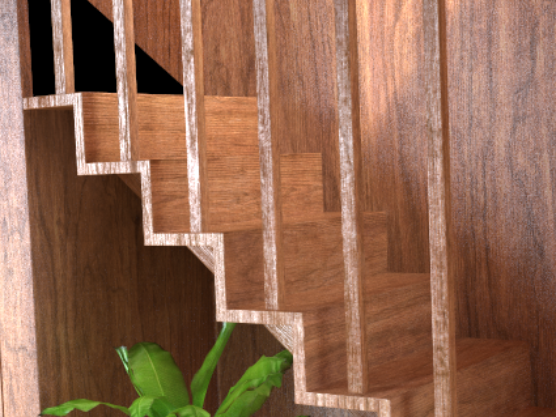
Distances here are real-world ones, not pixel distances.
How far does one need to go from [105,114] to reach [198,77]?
13.0 inches

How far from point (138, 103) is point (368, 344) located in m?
0.87

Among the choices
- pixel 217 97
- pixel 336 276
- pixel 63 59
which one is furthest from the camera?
pixel 217 97

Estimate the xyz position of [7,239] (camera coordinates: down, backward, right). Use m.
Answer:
(0.08, -3.03, -0.72)

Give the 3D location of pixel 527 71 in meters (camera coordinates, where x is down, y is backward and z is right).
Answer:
(-0.36, -3.14, 0.65)

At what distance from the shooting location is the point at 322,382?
2.64 meters

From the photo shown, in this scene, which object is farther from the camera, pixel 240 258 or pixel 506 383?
pixel 506 383

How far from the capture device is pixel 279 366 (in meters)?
2.80

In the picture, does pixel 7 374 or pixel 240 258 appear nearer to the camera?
pixel 240 258

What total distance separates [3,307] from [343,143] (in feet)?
3.60

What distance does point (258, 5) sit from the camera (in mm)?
2623

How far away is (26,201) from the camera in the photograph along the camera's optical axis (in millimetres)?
2984

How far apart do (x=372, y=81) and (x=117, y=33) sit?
0.85m

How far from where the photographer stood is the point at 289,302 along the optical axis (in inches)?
109

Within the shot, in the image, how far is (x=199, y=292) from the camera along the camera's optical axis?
363cm

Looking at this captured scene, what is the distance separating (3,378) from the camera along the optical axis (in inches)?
121

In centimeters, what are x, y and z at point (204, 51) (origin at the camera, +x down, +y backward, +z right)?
(-49, -367, -23)

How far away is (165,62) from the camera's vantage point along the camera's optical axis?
3750 mm

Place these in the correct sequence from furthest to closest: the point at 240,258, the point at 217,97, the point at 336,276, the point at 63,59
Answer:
the point at 217,97
the point at 336,276
the point at 63,59
the point at 240,258

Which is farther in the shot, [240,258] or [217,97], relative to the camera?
[217,97]

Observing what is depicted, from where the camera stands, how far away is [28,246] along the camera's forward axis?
2992 millimetres

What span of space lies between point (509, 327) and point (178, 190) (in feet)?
3.28

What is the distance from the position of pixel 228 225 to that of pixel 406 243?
0.61m
